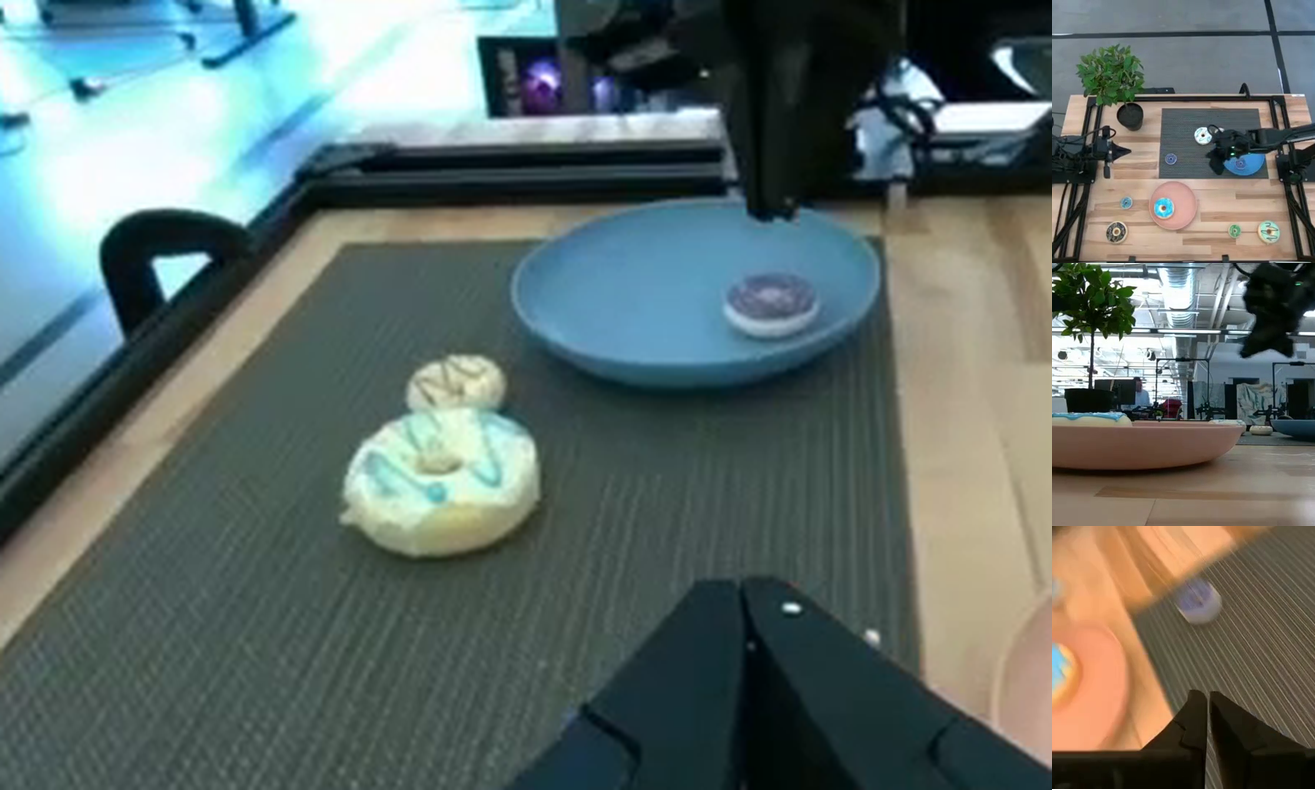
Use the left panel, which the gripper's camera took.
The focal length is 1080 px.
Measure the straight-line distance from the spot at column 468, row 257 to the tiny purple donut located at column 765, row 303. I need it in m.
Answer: Roughly 0.220 metres.
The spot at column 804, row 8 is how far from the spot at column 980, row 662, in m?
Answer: It comes to 0.237 metres.
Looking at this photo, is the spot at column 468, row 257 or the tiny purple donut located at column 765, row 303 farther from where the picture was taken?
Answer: The spot at column 468, row 257, I'd say.
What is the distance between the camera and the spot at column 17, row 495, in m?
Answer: About 0.527 metres from the camera.
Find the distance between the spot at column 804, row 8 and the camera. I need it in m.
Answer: Depth: 0.364 metres.
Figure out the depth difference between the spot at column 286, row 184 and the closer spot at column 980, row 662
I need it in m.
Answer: Roughly 0.469 metres.
